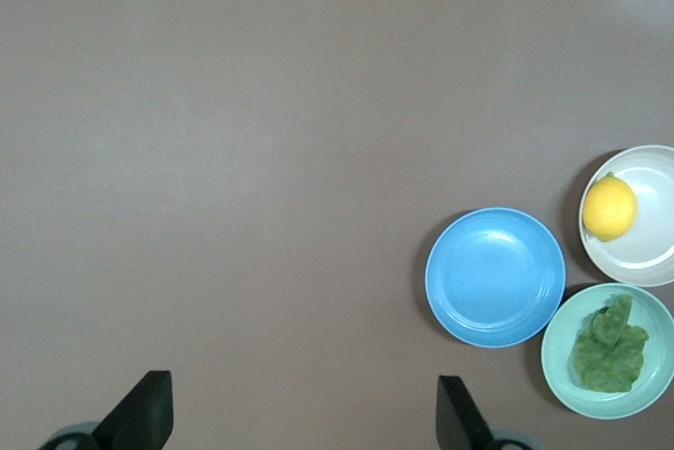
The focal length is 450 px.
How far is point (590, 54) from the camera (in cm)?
63.4
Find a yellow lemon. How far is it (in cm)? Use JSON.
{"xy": [610, 207], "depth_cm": 60.3}
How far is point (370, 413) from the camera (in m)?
0.664
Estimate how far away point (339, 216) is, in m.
0.645
